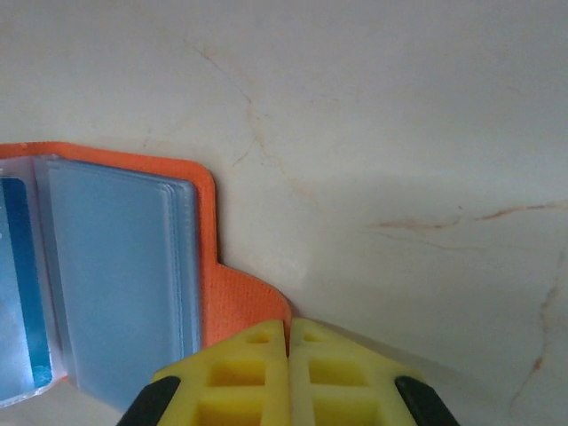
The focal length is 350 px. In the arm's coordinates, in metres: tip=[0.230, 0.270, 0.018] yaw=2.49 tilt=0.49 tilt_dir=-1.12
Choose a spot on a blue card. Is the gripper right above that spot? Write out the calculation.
Blue card: pixel (18, 284)
Going straight down, the gripper lands at: (297, 324)
Error right in the image ≈ -0.101 m
Error up in the image ≈ 0.000 m
Image right, in the arm's axes = (cos(yaw), sin(yaw)) = (cos(2.49), sin(2.49)) = (-0.795, 0.606)
Image up, in the arm's axes = (-sin(yaw), cos(yaw)) = (-0.606, -0.795)
Move = error right × image right + error up × image up = -0.101 × (-0.795, 0.606) + 0.000 × (-0.606, -0.795) = (0.080, -0.061) m
New position = tip + move = (0.230, 0.270) + (0.080, -0.061) = (0.310, 0.209) m
Length of the move = √(0.080² + (-0.061)²) = 0.101 m
Lined up (within 0.02 m)? 0.101 ≥ 0.02, so no
